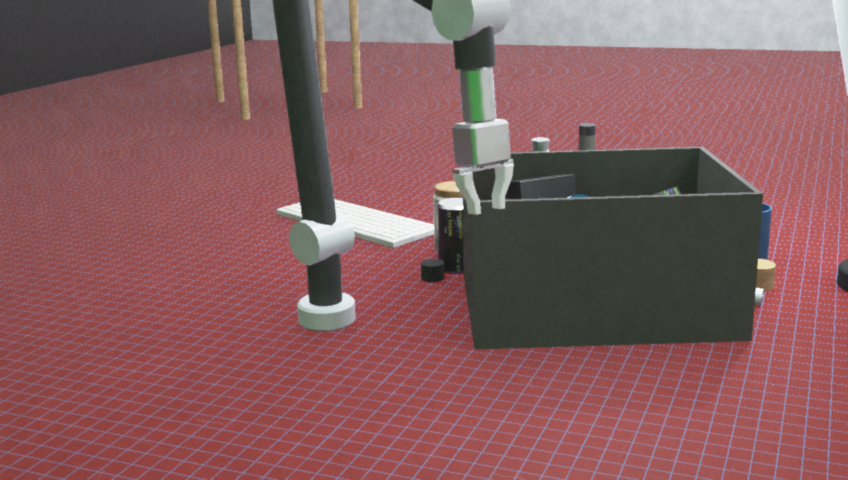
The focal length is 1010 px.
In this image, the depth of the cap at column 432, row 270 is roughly 5.6ft.
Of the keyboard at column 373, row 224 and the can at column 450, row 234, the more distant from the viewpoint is the keyboard.
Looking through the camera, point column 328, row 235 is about 4.9ft away.
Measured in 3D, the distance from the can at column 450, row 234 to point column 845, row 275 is 2.1ft.
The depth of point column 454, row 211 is 5.7ft.
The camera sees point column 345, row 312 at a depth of 5.0ft.
